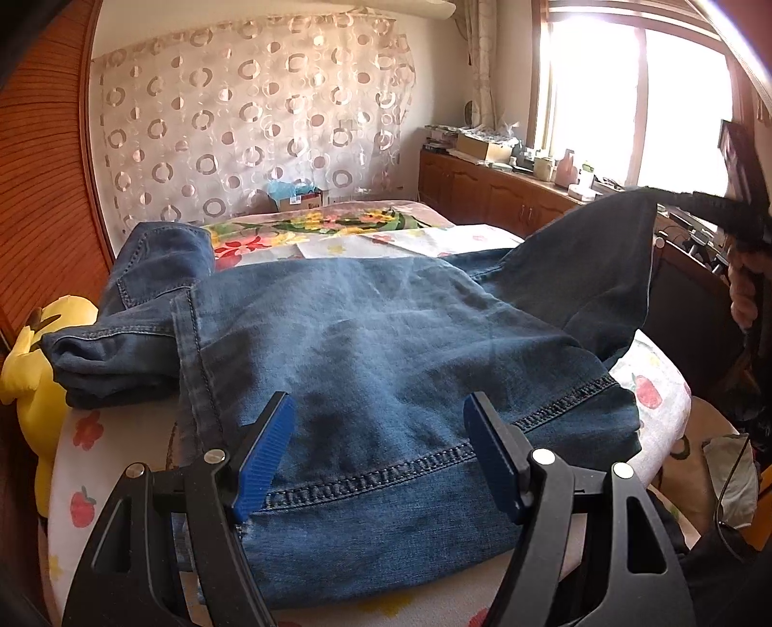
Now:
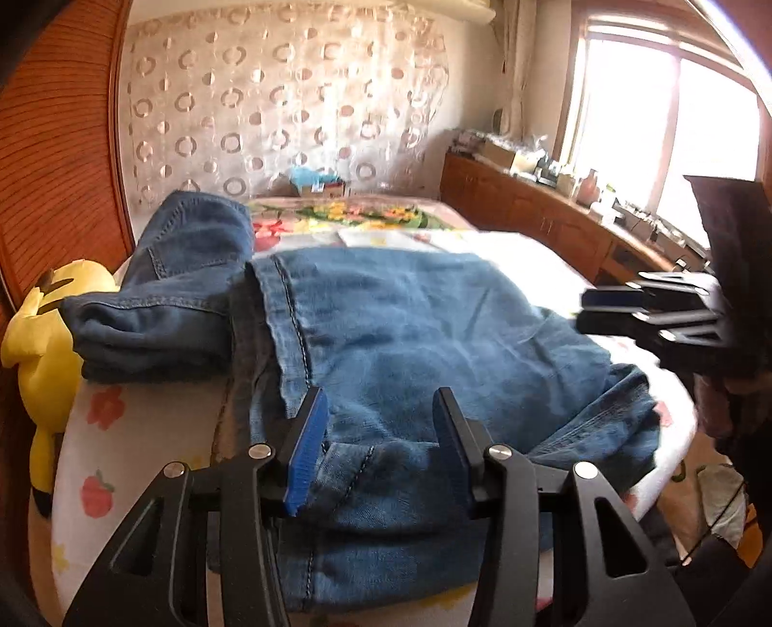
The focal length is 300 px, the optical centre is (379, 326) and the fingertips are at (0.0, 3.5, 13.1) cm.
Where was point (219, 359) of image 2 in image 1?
[171, 378]
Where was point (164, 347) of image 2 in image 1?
[125, 371]
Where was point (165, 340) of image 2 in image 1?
[125, 365]
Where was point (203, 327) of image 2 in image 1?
[158, 350]
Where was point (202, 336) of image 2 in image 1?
[157, 358]
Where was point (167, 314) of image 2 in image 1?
[125, 342]
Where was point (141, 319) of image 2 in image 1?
[106, 348]
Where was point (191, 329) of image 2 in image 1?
[147, 353]
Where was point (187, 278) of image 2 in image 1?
[146, 306]
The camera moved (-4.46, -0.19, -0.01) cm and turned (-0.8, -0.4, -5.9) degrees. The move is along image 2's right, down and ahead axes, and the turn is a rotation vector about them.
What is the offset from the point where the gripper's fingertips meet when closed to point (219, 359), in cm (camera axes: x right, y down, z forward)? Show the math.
Match in image 1: (171, 378)
Lens distortion: too large to triangulate
Depth ≈ 18.1 cm
Right of the camera ≈ -10.7 cm
Down from the camera ≈ 2.2 cm
From the fingertips = (right, down, depth) − fingertips = (-10.7, 2.2, 18.1) − (0.0, 3.5, 13.1) = (-10.7, -1.3, 5.0) cm
Would the fingertips close on that exact spot? no
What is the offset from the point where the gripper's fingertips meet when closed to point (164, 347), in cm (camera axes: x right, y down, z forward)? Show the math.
Match in image 1: (125, 371)
Lens distortion: too large to triangulate
Depth ≈ 15.7 cm
Right of the camera ≈ -13.8 cm
Down from the camera ≈ 1.3 cm
From the fingertips = (right, down, depth) − fingertips = (-13.8, 1.3, 15.7) − (0.0, 3.5, 13.1) = (-13.8, -2.2, 2.6) cm
Would the fingertips close on that exact spot? no
